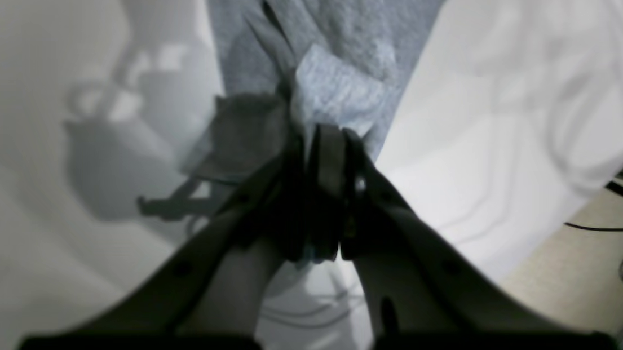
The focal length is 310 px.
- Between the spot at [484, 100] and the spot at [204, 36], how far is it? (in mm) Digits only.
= 219
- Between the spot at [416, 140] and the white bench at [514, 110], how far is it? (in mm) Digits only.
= 90
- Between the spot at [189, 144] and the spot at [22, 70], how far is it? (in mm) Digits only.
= 112
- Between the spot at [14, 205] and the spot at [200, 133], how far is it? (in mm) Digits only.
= 144
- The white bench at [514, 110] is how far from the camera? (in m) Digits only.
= 0.255
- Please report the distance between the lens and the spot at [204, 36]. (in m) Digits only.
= 0.195
